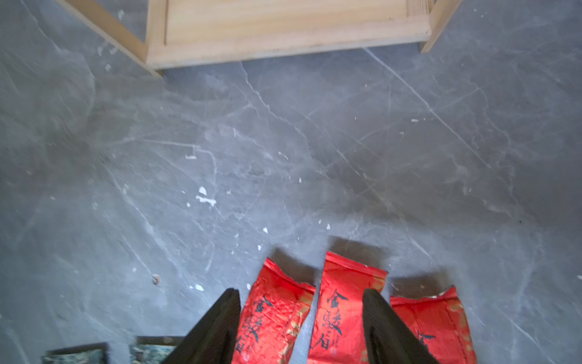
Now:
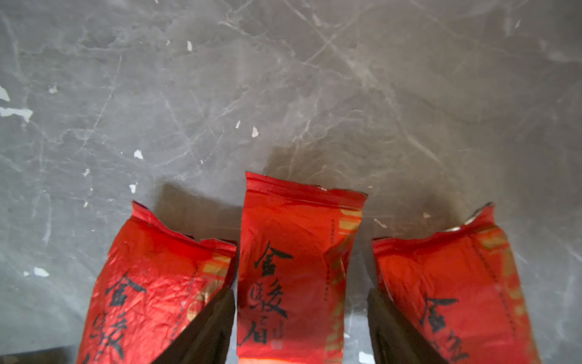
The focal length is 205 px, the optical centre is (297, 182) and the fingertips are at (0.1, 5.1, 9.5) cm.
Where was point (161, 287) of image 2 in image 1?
[280, 305]
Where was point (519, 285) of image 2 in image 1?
[469, 334]
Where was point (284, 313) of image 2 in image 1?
[340, 331]
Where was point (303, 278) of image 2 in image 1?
[352, 312]
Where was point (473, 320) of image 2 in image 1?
[443, 349]
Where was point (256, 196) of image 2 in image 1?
[331, 264]
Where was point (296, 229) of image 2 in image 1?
[350, 284]
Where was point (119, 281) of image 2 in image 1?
[261, 299]
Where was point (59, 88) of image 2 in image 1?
[232, 192]
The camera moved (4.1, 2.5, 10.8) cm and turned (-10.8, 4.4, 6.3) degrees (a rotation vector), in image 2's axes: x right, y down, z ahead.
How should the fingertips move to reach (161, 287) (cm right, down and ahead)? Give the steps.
In image 1: (280, 305)
Lens distortion: small
With the camera's turn undone = (280, 305) rotated by (10.8, -4.4, -6.3) degrees = (277, 260)
Shift in x = 277 - 161 = 116 px
Pixels from centre = 277 - 297 = -20 px
Depth = (focal length * move right - pixels from centre * move ahead) / shift = (205 * 4.1 - (-20) * 10.8) / 116 = (840.5 - (-216)) / 116 = 1056.5 / 116 = 9.1 cm
Right of the camera: about -6.1 cm
Down from the camera: about 4.3 cm
From the fingertips = (right, down, depth) - fingertips = (-6.1, 4.3, 9.1) - (0.1, 5.1, 9.5) = (-6.2, -0.8, -0.4) cm
Between the fingers? no
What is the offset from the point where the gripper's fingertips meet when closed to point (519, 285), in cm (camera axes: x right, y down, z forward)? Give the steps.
In image 1: (469, 334)
Lens distortion: small
With the camera's turn undone = (469, 334) rotated by (10.8, -4.4, -6.3) degrees = (440, 259)
Shift in x = 440 - 519 = -79 px
Pixels from centre = 440 - 297 = 143 px
Depth = (focal length * move right - pixels from centre * move ahead) / shift = (205 * 4.1 - 143 * 10.8) / (-79) = (840.5 - 1544.4) / (-79) = -703.9 / (-79) = 8.9 cm
Right of the camera: about 9.7 cm
Down from the camera: about 4.2 cm
From the fingertips = (right, down, depth) - fingertips = (9.7, 4.2, 8.9) - (0.1, 5.1, 9.5) = (9.6, -0.9, -0.6) cm
Between the fingers? no
